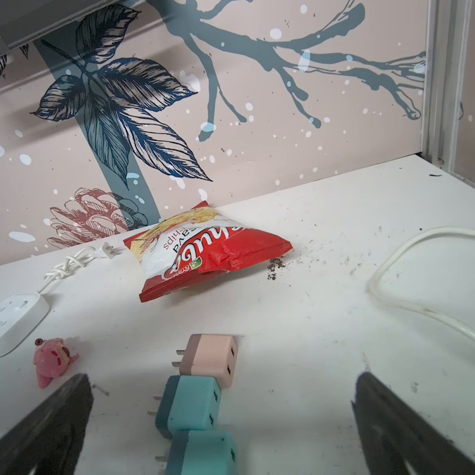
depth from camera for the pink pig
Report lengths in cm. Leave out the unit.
30.6
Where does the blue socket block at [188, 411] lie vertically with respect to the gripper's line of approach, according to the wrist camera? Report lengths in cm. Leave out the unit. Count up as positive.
-12.6
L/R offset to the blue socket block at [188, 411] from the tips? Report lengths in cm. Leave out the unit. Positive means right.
-2.6
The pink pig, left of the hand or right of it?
left
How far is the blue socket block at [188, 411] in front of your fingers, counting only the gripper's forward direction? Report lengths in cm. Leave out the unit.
6.8
